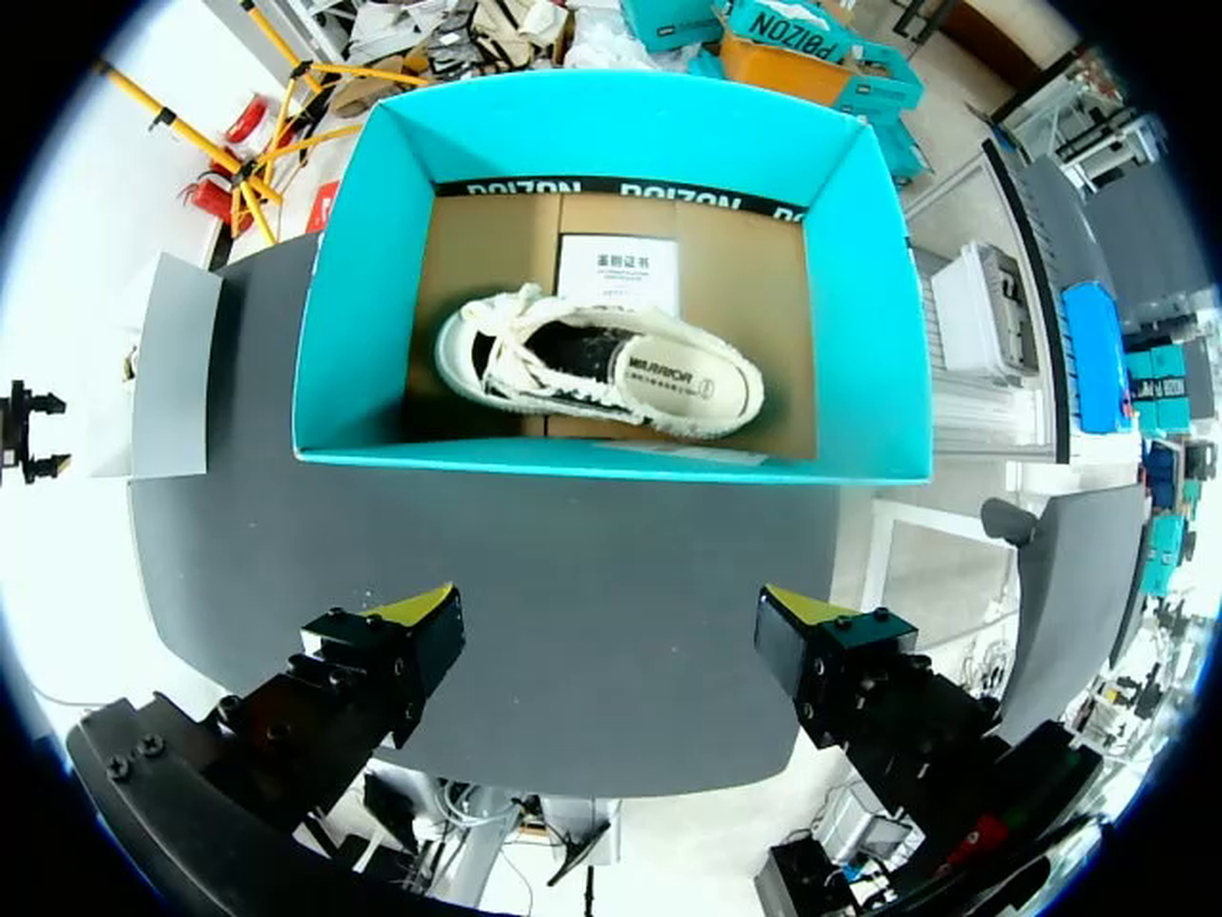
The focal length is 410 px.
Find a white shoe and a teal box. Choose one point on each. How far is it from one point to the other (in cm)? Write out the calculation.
White shoe: pixel (524, 352), depth ≈ 25.9 cm
Teal box: pixel (440, 138), depth ≈ 25.0 cm
Gap in the image plane ≈ 22.9 cm
Depth gap = 25.9 − 25.0 = 0.9 cm
Distance = √(gap in the image plane² + depth gap²) = √(22.9² + 0.9²) = 22.9 cm
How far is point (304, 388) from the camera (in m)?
0.198
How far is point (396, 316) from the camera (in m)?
0.306
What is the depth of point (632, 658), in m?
0.351
